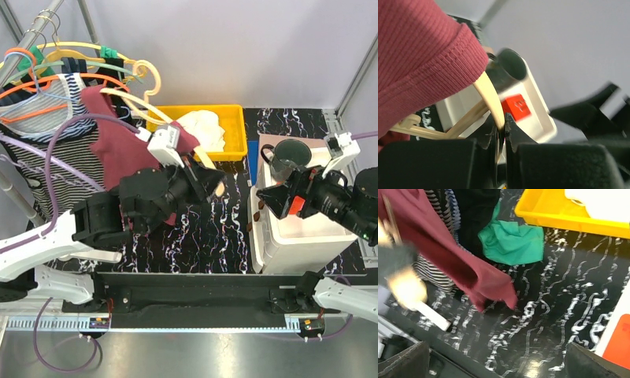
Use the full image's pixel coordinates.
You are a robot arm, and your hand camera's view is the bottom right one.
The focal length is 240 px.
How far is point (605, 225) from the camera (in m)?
0.529
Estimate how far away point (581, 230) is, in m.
0.603
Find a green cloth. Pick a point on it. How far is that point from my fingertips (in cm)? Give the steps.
Where the fingertips would meet: pixel (494, 348), depth ≈ 14.9 cm
Green cloth: pixel (513, 237), depth ≈ 67.2 cm
Ahead = object depth − fingertip depth = 67.2 − 14.9 = 52.3 cm
Right of the fingertips ≈ 4.7 cm
Down from the fingertips ≈ -24.2 cm
Straight-line distance = √(ahead² + right² + down²) = √(52.3² + 4.7² + (-24.2)²) = 57.8 cm
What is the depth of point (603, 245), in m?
0.574
